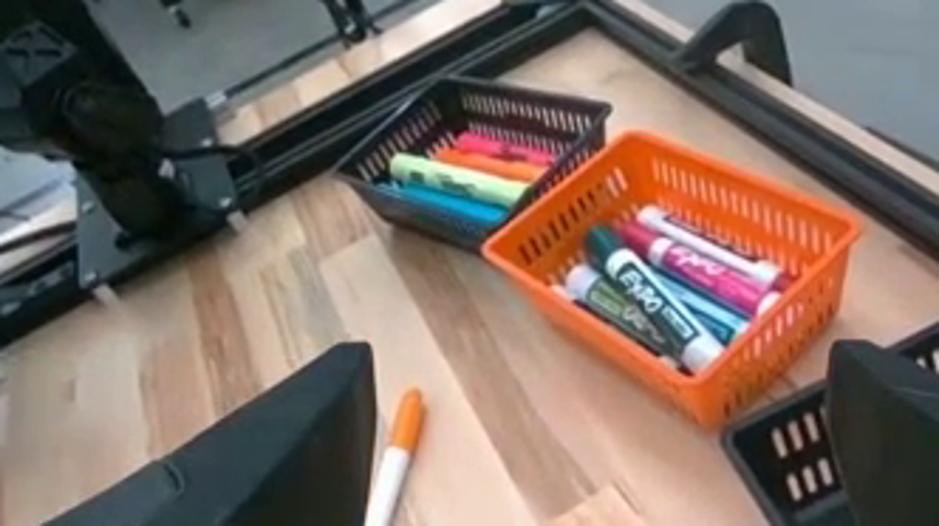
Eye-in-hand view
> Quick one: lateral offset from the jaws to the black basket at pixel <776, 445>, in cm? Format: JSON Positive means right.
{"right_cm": 8.9}
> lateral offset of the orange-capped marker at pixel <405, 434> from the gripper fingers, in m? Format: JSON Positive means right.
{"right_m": -0.064}
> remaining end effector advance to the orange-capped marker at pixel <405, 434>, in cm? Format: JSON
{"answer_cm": 29.1}
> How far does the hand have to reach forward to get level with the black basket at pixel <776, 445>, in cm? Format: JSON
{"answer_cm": 19.8}
